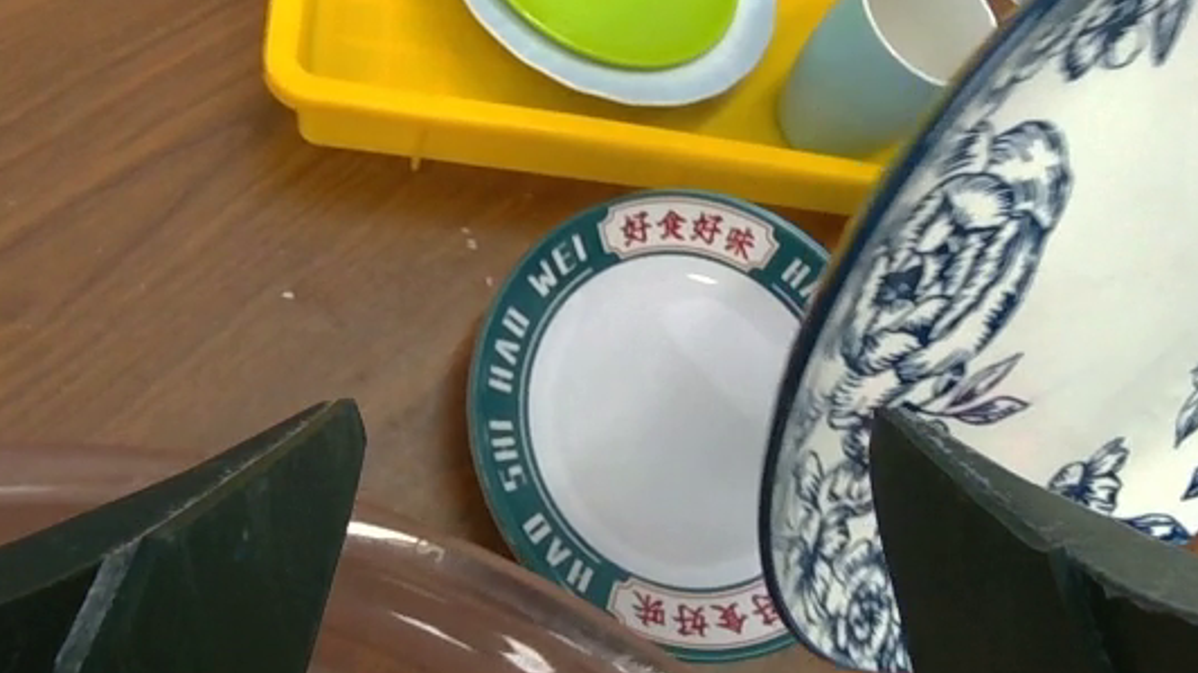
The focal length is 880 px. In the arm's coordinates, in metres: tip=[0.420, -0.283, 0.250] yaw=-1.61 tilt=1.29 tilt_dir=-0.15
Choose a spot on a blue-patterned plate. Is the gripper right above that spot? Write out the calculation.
Blue-patterned plate: at (1104, 275)
Spot straight below the gripper: (430, 573)
Error right in the image ≈ 0.108 m
Error up in the image ≈ 0.040 m
Image right, in the arm's axes = (cos(yaw), sin(yaw)) = (cos(-1.61), sin(-1.61)) = (-0.039, -0.999)
Image up, in the arm's axes = (-sin(yaw), cos(yaw)) = (0.999, -0.039)
Move = error right · image right + error up · image up = 0.108 · (-0.039, -0.999) + 0.040 · (0.999, -0.039) = (0.036, -0.109) m
Target = tip + move = (0.420, -0.283) + (0.036, -0.109) = (0.456, -0.392) m
Length of the move = √(0.036² + (-0.109)²) = 0.115 m
Lined up (within 0.02 m)? 0.115 ≥ 0.02, so no
